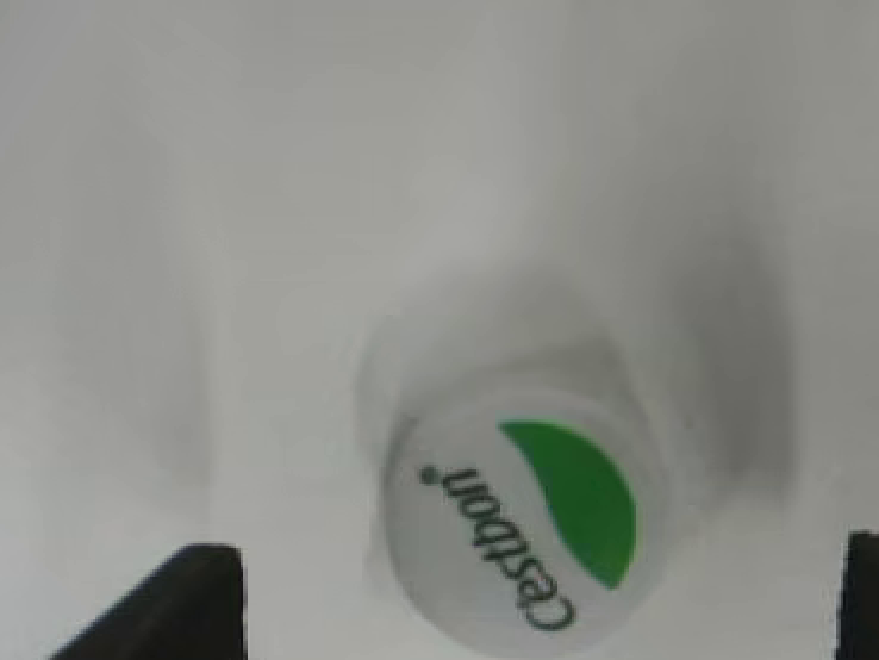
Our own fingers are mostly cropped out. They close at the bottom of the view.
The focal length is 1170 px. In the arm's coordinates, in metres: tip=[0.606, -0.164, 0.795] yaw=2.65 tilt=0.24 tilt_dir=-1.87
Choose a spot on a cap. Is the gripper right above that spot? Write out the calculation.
Cap: pixel (518, 501)
Where the gripper would land: (546, 630)
Error right in the picture ≈ -0.002 m
Error up in the picture ≈ 0.015 m
Picture right, in the arm's axes = (cos(yaw), sin(yaw)) = (cos(2.65), sin(2.65)) = (-0.882, 0.472)
Picture up, in the arm's axes = (-sin(yaw), cos(yaw)) = (-0.472, -0.882)
Move = error right × picture right + error up × picture up = -0.002 × (-0.882, 0.472) + 0.015 × (-0.472, -0.882) = (-0.005, -0.014) m
New position = tip + move = (0.606, -0.164) + (-0.005, -0.014) = (0.601, -0.178) m
Distance to move = √((-0.005)² + (-0.014)²) = 0.015 m
Lined up (within 0.02 m)? 0.015 < 0.02, so yes
